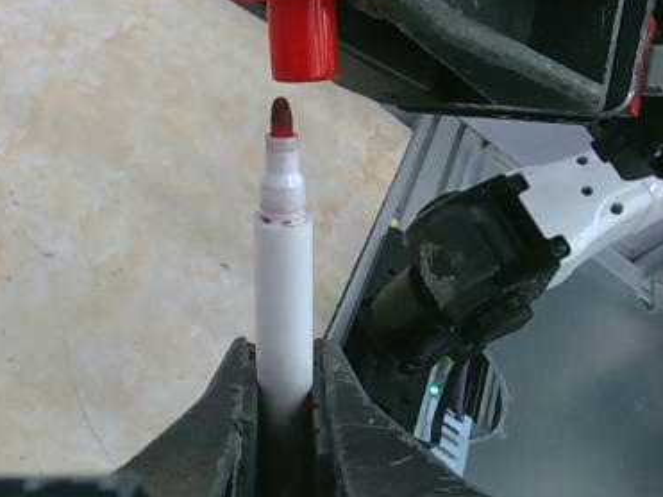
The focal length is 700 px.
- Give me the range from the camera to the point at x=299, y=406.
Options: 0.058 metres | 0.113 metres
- 0.113 metres
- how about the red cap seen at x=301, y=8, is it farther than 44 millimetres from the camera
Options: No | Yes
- Yes
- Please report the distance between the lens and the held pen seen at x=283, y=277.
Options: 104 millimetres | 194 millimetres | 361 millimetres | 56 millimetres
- 104 millimetres
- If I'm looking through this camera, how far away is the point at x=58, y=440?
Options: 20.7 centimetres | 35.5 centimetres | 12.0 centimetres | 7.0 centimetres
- 35.5 centimetres
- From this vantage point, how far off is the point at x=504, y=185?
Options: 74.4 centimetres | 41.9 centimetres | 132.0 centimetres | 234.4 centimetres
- 41.9 centimetres
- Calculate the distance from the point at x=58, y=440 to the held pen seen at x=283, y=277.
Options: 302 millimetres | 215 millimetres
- 302 millimetres
